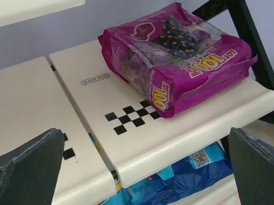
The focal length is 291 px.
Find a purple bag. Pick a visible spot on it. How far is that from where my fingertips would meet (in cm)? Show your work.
Where the fingertips would meet: at (146, 136), depth ~ 14.9 cm
Purple bag: at (172, 59), depth ~ 34.6 cm
Forward = object depth - fingertip depth = 34.6 - 14.9 = 19.7 cm
Right of the fingertips ~ 3.1 cm
Down from the fingertips ~ -6.7 cm
Distance = sqrt(forward**2 + right**2 + down**2) = sqrt(19.7**2 + 3.1**2 + (-6.7)**2) = 21.0 cm
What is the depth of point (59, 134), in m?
0.14
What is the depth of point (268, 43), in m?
0.65
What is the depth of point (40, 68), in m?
0.42
